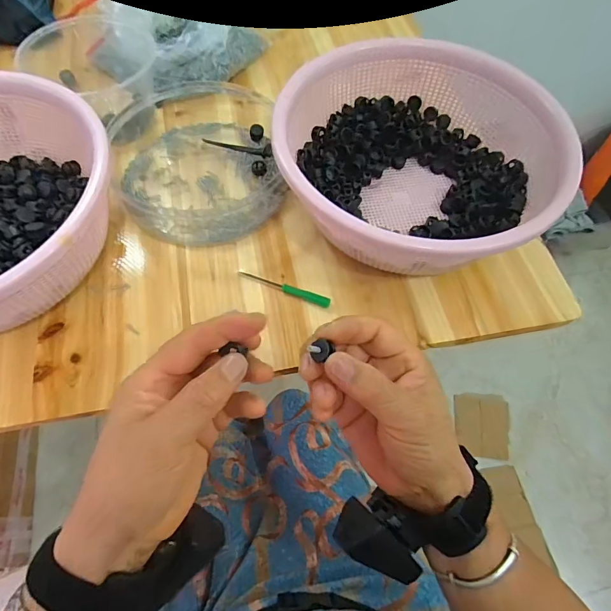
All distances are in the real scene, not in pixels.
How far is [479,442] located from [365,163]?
981 mm

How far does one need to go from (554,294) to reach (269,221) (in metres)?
0.306

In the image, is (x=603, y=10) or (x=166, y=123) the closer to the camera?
(x=166, y=123)

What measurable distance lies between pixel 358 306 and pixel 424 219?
13.1cm

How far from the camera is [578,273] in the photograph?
142.9 centimetres

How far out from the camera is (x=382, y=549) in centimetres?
27.3

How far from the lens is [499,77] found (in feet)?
1.275

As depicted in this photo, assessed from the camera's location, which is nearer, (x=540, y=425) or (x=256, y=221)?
(x=256, y=221)

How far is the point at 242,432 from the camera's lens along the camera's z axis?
70.1cm

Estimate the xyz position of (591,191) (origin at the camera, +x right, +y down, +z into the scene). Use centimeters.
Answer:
(93.2, -37.2, 135.1)

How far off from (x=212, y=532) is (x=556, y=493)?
1.107 meters

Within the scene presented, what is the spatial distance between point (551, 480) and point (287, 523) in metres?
0.861

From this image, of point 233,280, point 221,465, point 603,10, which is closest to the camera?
point 233,280

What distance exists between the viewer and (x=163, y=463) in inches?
8.28

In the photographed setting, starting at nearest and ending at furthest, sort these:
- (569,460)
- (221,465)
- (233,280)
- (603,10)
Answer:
(233,280)
(221,465)
(569,460)
(603,10)

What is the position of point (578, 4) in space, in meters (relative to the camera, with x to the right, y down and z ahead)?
(1.063, -1.172, 1.613)

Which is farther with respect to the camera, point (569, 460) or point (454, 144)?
point (569, 460)

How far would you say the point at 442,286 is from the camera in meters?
0.428

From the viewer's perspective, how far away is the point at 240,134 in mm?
527

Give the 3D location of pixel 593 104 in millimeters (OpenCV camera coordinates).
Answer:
(1171, -816, 1686)

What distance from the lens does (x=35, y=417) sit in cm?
35.9

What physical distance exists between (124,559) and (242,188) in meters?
0.374

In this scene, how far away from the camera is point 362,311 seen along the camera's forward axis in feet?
1.366
